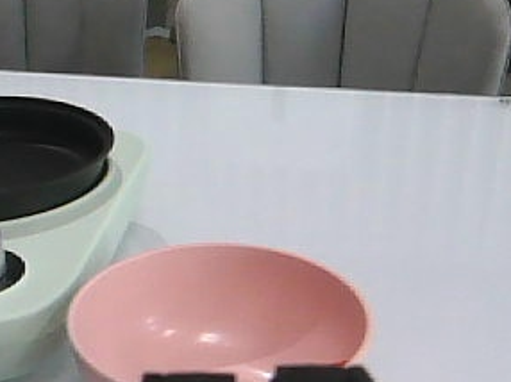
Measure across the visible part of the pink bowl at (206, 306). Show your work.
Real size ≈ 12.8 cm
Edges: (70, 336), (368, 328)
Apparent size = √((368 − 70)² + (336 − 328)²) = 298 px
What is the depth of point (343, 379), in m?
0.112
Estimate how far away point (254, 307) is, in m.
0.439
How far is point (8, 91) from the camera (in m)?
0.861
